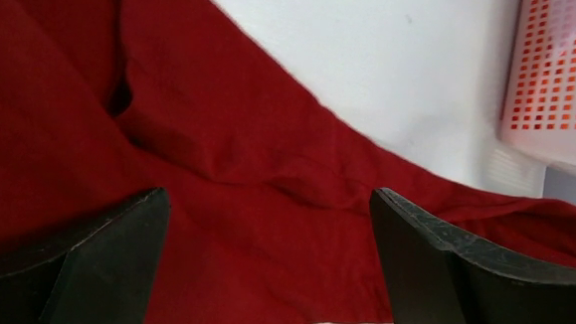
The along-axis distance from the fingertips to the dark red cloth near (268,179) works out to 3.7 centimeters.
